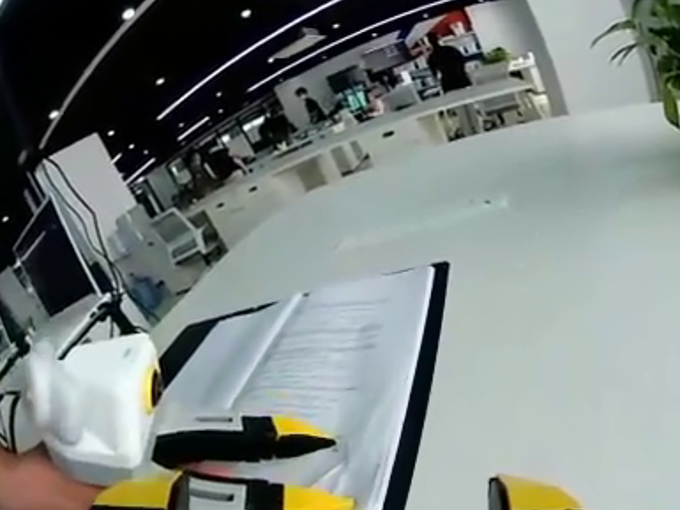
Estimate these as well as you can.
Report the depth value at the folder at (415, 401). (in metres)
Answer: 0.260 metres
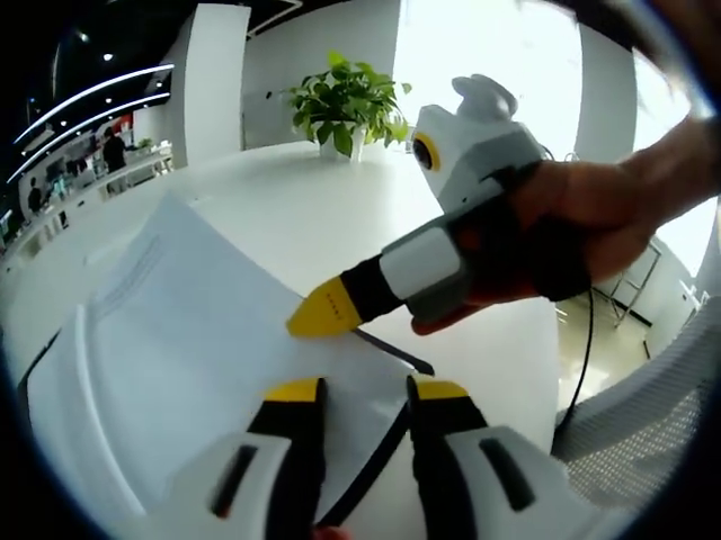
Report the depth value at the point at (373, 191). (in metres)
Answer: 0.425 metres
